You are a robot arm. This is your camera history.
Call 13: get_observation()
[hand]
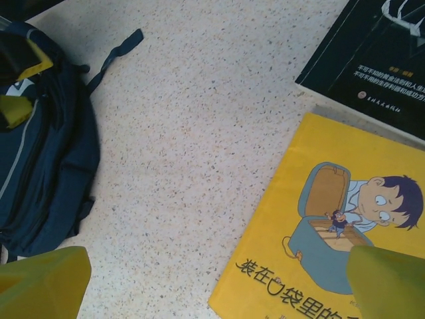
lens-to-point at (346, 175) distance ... 21 cm.
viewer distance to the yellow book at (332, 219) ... 21 cm.
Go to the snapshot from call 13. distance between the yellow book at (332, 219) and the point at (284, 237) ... 4 cm.
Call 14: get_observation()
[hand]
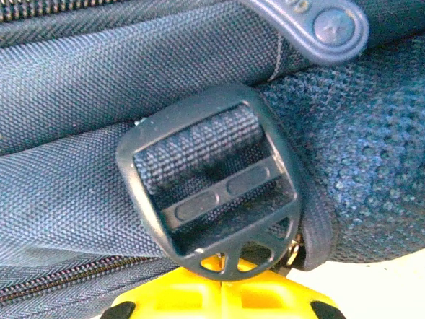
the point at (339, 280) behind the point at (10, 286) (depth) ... 9 cm.
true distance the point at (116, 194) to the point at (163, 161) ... 2 cm.
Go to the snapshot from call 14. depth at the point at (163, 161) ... 7 cm.
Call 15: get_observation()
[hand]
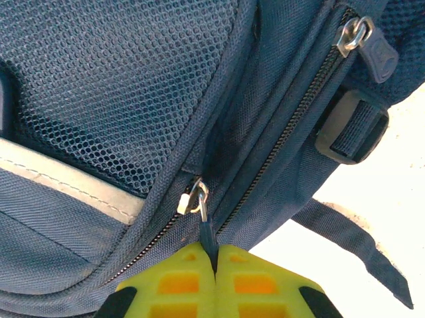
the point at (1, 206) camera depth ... 10 cm.
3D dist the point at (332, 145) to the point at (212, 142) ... 7 cm.
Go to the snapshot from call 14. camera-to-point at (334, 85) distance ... 9 cm.
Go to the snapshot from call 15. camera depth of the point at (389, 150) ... 20 cm.
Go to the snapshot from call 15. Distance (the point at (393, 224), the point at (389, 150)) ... 6 cm.
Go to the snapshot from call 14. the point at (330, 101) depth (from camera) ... 9 cm.
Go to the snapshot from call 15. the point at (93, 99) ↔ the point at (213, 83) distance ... 4 cm.
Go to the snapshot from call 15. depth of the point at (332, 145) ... 13 cm.
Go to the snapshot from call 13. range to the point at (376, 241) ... 20 cm.
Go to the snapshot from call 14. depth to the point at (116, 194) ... 8 cm.
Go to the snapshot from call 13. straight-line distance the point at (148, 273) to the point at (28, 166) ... 24 cm.
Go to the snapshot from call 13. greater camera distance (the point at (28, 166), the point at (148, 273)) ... The point at (28, 166).
